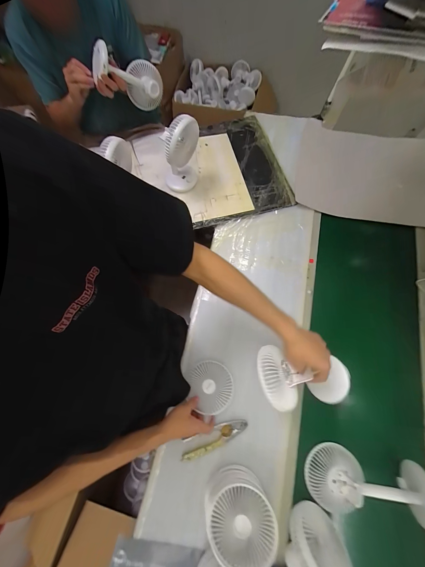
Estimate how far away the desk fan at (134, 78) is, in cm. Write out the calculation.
Edges: (92, 56), (162, 96)
Real span ≈ 26.9 cm
Apparent span = √((162 − 92)² + (96 − 56)²) = 81 px
Focal length ≈ 220 px
Depth = focal length × real span / apparent span = 220 × 26.9 / 81 = 73.1 cm
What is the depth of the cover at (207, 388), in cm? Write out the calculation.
Edges: (210, 359), (210, 416)
Real span ≈ 14.8 cm
Apparent span = 416 − 359 = 57 px
Depth = focal length × real span / apparent span = 220 × 14.8 / 57 = 57.1 cm
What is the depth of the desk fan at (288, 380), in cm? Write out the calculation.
Edges: (257, 370), (350, 386)
Real span ≈ 21.7 cm
Apparent span = √((350 − 257)² + (386 − 370)²) = 94 px
Depth = focal length × real span / apparent span = 220 × 21.7 / 94 = 50.8 cm
